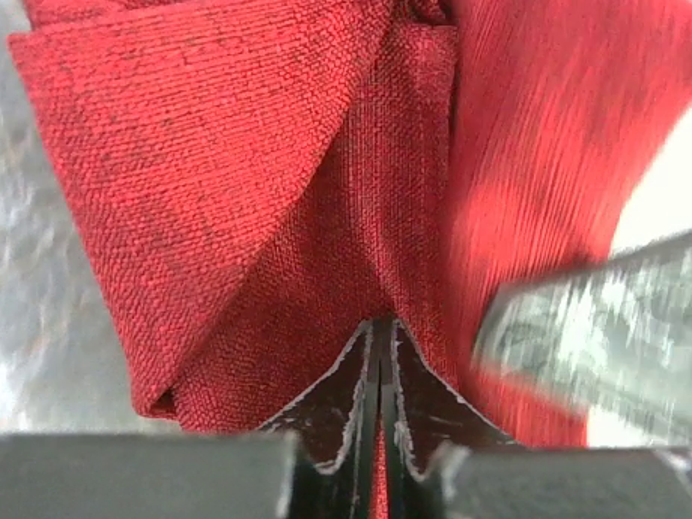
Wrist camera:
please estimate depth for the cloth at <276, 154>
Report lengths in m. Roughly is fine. Maybe 0.12 m.
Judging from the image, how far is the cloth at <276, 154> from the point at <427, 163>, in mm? 33 mm or so.
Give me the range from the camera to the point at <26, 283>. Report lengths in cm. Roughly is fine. Looks like 11 cm.
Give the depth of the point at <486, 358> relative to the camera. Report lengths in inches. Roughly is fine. That's 4 in.
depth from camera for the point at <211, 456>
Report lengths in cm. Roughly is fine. The camera is 3 cm from the point at <211, 456>.
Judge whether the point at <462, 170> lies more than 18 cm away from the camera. No.
